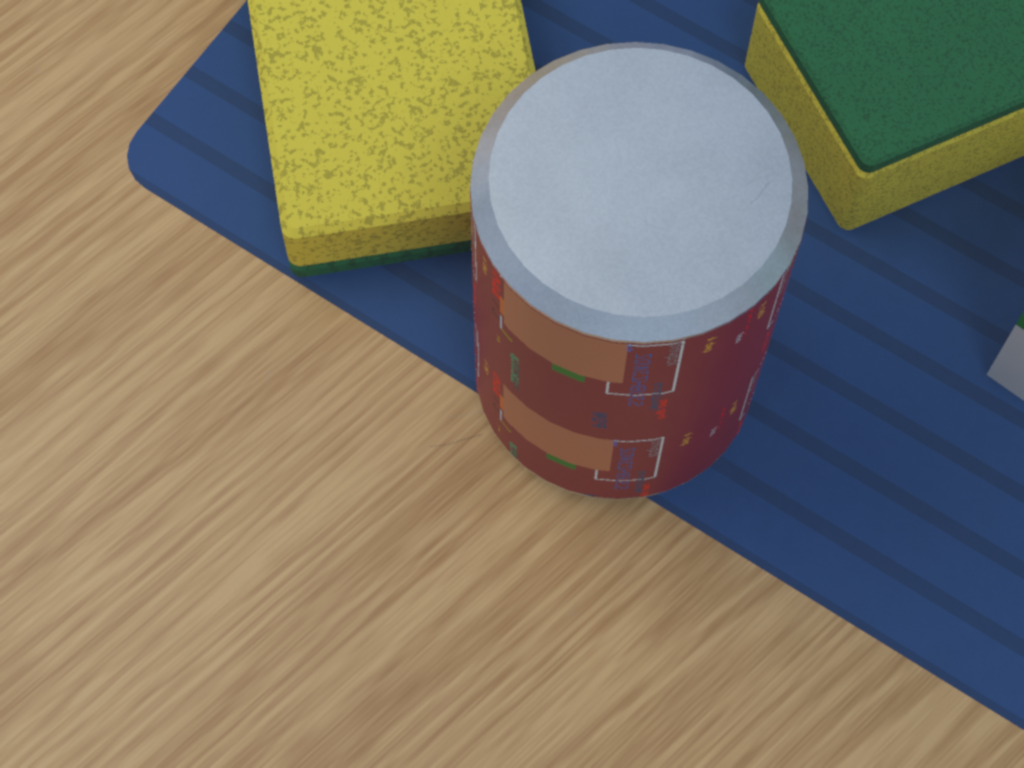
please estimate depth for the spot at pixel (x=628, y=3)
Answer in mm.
580

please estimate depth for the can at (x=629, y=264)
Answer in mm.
426

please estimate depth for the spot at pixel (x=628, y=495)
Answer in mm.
515

